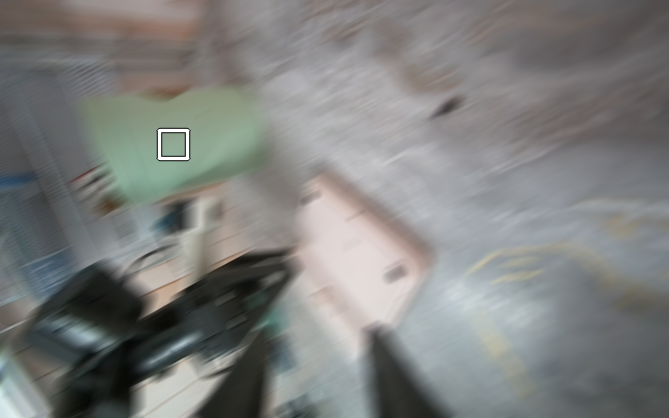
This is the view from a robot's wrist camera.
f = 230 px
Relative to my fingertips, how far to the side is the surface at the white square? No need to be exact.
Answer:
Left: 0.15 m
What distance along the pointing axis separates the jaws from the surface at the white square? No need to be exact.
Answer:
0.17 m
